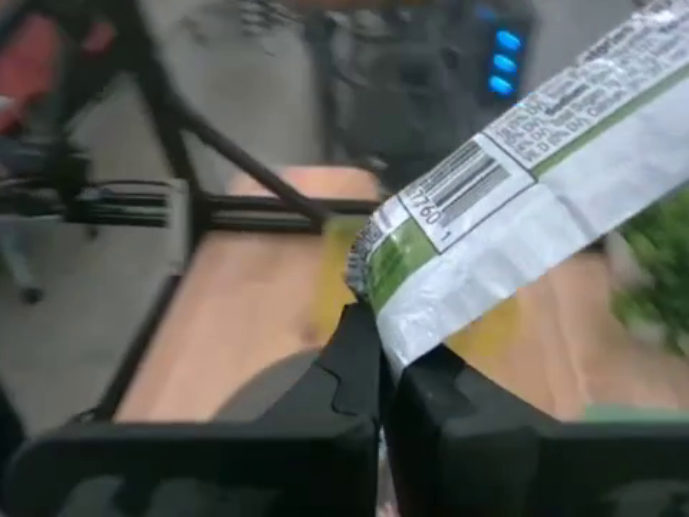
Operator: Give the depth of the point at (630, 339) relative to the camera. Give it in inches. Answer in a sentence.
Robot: Seen from the camera, the point at (630, 339) lies at a depth of 23.3 inches.
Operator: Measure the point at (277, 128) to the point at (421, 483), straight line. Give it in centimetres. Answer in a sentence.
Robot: The Euclidean distance from the point at (277, 128) to the point at (421, 483) measures 239.0 centimetres.
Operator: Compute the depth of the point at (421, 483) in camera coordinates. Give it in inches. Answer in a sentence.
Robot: Looking through the camera, the point at (421, 483) is about 2.8 inches away.
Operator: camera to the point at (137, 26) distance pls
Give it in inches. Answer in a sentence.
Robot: The z-distance from the camera to the point at (137, 26) is 23.6 inches.
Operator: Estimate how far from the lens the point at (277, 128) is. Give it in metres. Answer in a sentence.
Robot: Relative to the camera, the point at (277, 128) sits at a depth of 2.329 metres.
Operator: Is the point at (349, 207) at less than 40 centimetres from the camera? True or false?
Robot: False
